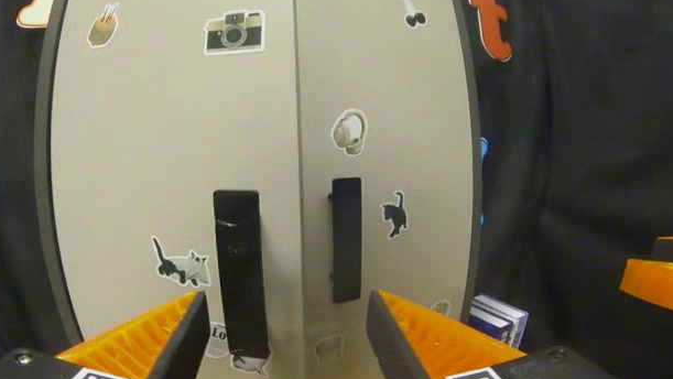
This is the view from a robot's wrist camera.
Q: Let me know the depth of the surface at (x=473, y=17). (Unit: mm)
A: Estimated at 820 mm.
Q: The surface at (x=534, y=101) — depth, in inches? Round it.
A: Estimated at 36 in.
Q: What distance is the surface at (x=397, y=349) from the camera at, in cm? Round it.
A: 11 cm.
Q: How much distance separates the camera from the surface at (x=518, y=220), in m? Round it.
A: Close to 0.94 m.
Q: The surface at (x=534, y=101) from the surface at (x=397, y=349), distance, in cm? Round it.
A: 104 cm
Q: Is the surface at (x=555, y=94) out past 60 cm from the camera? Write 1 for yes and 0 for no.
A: 1
